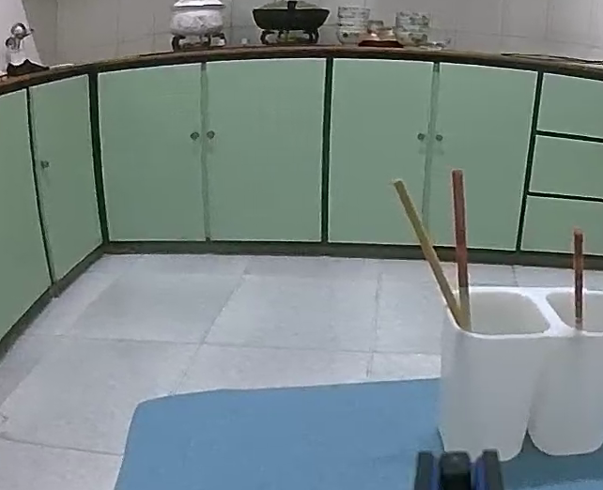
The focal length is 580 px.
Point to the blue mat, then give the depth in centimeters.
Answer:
[265,468], 42.7 centimeters

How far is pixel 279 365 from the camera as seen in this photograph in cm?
151.6

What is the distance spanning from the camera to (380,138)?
6.700ft

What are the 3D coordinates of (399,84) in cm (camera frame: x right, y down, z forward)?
(32.1, -56.8, 196.5)

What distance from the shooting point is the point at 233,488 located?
0.408 meters

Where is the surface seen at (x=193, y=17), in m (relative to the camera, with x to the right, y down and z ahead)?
(-0.476, -0.919, 2.201)

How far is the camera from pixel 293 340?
1.642 meters

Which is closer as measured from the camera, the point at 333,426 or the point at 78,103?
the point at 333,426

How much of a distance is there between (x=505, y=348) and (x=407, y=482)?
13.0 cm

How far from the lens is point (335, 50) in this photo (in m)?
1.965

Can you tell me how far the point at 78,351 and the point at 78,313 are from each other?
26.4 cm

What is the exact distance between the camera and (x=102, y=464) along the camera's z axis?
116.7 centimetres

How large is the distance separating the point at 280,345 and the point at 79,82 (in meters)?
1.309

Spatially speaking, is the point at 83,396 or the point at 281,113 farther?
the point at 281,113

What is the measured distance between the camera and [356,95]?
200.5cm

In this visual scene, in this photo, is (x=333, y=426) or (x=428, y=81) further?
(x=428, y=81)

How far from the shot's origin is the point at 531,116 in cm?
191.0

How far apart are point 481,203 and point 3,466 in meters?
1.770
